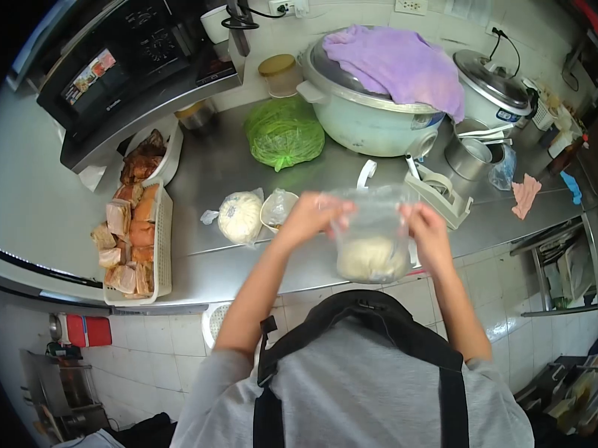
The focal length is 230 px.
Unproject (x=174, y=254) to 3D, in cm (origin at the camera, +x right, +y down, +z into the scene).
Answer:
(-39.3, 9.1, 64.6)

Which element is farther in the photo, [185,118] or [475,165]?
[185,118]

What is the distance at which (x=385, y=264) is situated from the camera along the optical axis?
37.8cm

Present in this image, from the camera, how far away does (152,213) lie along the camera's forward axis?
0.580 metres

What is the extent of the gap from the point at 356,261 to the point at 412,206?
0.144 meters

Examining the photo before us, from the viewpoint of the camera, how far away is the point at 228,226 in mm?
596

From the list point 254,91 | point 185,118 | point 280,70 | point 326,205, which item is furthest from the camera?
point 254,91

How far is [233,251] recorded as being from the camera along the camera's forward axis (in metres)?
0.614

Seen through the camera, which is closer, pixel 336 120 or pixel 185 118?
pixel 336 120

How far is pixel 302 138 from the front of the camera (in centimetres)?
61.1

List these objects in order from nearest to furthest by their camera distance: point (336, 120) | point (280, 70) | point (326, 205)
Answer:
point (326, 205) < point (336, 120) < point (280, 70)

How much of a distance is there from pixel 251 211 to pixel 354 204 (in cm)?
32.7

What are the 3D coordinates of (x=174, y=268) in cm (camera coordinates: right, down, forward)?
(-38.9, 13.3, 62.9)

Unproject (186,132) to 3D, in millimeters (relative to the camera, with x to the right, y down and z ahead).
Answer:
(-461, -370, 803)

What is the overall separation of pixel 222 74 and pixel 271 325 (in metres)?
0.408

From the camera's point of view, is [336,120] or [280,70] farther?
[280,70]

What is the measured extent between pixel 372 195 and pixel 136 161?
30.36 inches

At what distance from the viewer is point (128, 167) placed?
670 millimetres

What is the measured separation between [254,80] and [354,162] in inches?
19.78

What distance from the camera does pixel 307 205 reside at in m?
0.354

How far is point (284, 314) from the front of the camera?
1.308m

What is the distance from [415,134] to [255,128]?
43.7cm

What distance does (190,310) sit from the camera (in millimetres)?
1205
